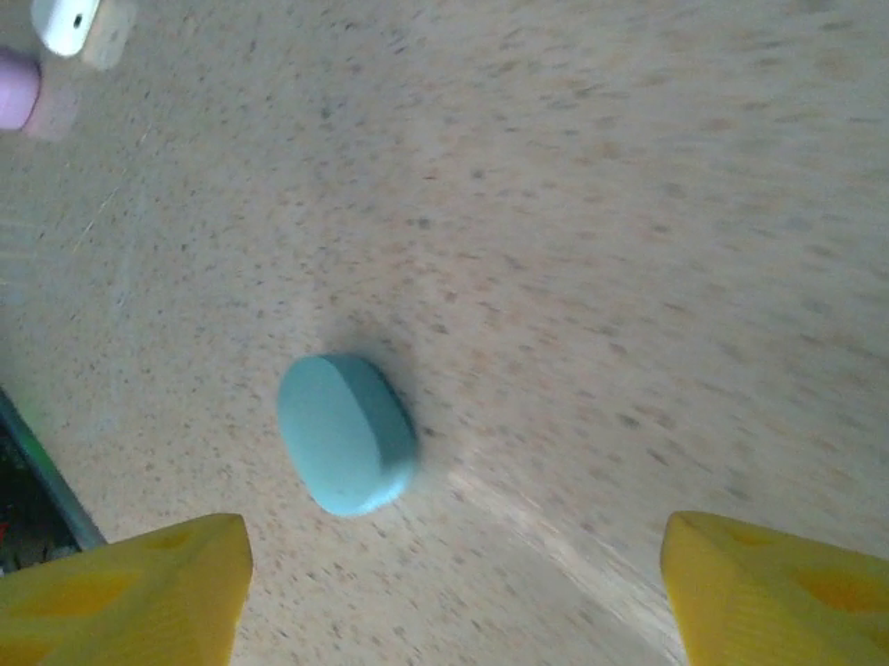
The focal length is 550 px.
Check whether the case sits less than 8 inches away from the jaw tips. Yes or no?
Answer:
Yes
